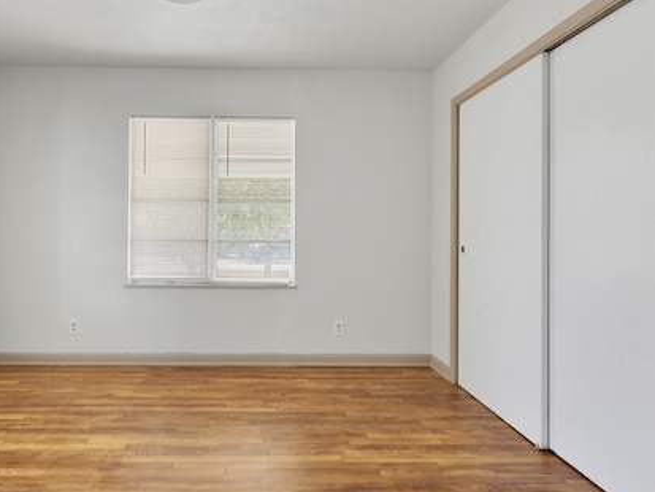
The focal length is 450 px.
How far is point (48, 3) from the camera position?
2.63m

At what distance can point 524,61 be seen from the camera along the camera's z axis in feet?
9.04

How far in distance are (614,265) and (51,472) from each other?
279cm

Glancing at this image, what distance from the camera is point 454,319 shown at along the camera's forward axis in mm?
3738

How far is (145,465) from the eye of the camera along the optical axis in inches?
87.4

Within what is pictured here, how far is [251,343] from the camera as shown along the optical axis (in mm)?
4024

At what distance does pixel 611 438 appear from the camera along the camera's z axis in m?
2.20

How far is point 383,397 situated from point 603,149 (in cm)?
210

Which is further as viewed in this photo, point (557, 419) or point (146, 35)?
point (146, 35)

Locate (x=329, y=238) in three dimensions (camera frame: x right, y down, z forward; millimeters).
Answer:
(-8, -67, 4097)

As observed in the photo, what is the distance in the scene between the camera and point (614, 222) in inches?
84.9

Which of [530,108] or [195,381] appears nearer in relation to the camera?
[530,108]

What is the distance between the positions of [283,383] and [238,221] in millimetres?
1443

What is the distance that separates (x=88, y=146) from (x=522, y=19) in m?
3.44

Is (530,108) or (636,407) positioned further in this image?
(530,108)

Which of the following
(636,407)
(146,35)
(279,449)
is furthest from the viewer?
(146,35)

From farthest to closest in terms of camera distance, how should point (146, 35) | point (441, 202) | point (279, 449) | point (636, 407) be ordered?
point (441, 202) → point (146, 35) → point (279, 449) → point (636, 407)

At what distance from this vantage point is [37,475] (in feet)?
6.76

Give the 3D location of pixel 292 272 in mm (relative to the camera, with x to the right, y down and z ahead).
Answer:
(-334, 233, 4075)

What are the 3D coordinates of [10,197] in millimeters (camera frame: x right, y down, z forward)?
(-2811, -428, 3679)

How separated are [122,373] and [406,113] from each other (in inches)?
132

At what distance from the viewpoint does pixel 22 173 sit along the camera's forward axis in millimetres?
3689

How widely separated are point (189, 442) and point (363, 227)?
92.4 inches
